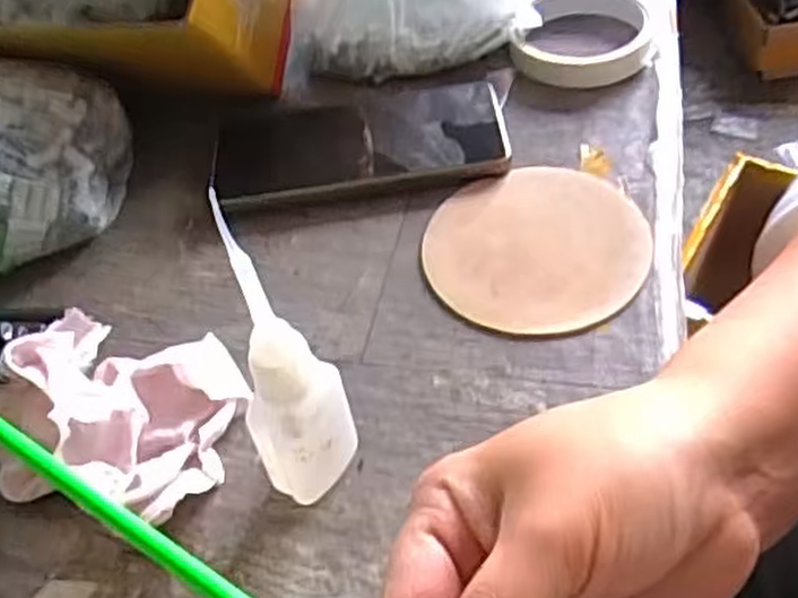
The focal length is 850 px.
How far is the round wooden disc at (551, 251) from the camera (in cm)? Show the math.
Edges: (419, 251), (653, 251)
True size: about 11.4 cm
Size in pixels = 653 - 419 = 234 px
Distance = focal length * true size / size in pixels = 850 * 11.4 / 234 = 41.4 cm
